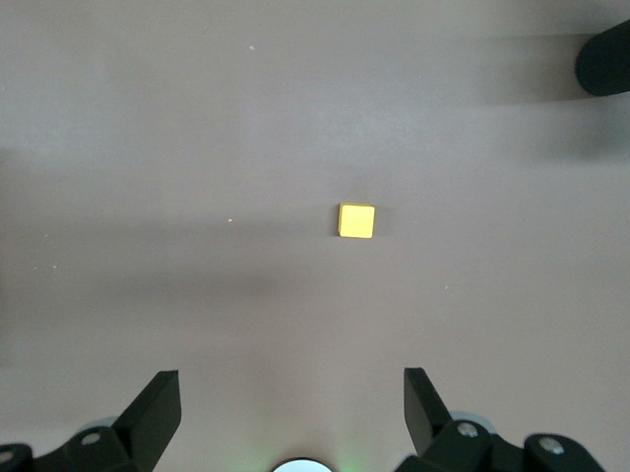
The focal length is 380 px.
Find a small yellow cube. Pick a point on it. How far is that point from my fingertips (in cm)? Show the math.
Where the fingertips would meet: pixel (292, 376), depth ≈ 16.4 cm
Small yellow cube: pixel (355, 215), depth ≈ 59.1 cm
Ahead = object depth - fingertip depth = 59.1 - 16.4 = 42.7 cm
Right of the fingertips ≈ 7.0 cm
Down from the fingertips ≈ -9.3 cm
Total distance = sqrt(ahead^2 + right^2 + down^2) = sqrt(42.7^2 + 7.0^2 + (-9.3)^2) = 44.3 cm
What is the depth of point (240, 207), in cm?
63.6
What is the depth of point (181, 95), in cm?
60.1
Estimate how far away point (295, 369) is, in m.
0.691
